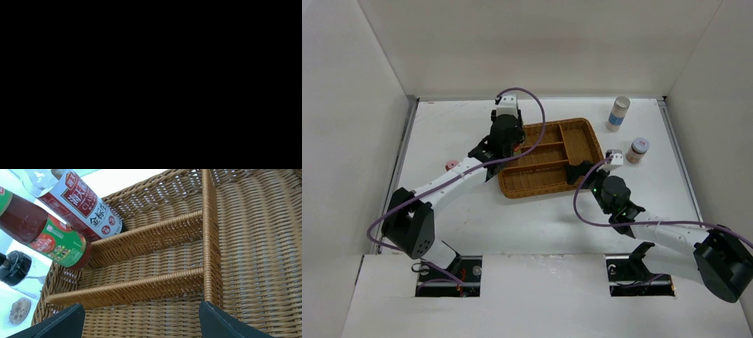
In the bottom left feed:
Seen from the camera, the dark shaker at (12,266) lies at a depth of 38.1 cm.
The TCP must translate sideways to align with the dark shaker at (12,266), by 21.5 cm to the left.
